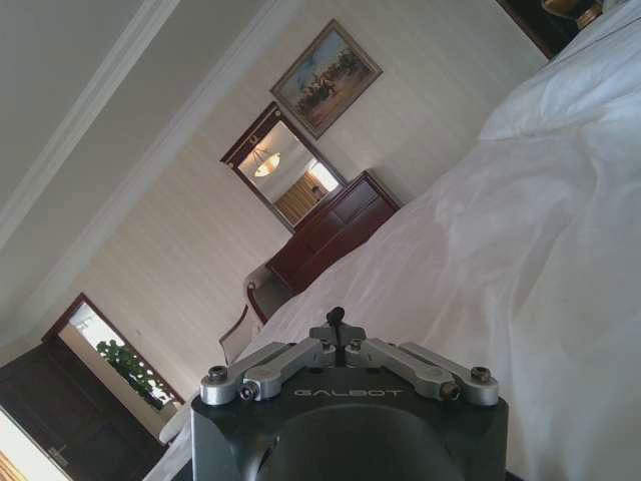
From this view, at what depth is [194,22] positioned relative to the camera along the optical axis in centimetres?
281.4

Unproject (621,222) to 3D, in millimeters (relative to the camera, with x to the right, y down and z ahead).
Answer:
(212, -14, 270)

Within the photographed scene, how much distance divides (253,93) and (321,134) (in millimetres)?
725

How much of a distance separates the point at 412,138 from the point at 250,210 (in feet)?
5.324

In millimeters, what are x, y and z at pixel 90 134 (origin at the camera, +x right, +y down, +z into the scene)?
(-1704, -824, 2939)

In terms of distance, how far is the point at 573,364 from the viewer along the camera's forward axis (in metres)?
0.218

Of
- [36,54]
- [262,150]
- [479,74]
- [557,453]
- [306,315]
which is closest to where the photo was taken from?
[557,453]

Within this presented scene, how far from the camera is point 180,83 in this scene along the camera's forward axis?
328.9cm

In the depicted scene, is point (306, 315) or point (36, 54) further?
point (36, 54)

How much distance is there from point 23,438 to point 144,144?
3245 millimetres

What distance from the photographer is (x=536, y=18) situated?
112.42 inches

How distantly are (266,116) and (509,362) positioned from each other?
137.86 inches

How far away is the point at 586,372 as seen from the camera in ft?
0.679

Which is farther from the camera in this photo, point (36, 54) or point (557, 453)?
point (36, 54)

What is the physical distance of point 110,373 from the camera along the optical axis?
491.9 centimetres

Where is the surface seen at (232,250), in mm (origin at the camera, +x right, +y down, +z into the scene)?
(-830, 63, 3915)

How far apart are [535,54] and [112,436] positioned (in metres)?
5.614

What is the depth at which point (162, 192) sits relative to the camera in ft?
12.959

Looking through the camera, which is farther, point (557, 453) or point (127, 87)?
point (127, 87)

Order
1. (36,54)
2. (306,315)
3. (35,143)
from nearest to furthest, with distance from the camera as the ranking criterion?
(306,315) < (36,54) < (35,143)

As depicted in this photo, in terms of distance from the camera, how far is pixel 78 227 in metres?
3.938

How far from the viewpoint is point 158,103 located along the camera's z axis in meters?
3.275

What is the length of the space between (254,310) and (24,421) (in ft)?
9.637
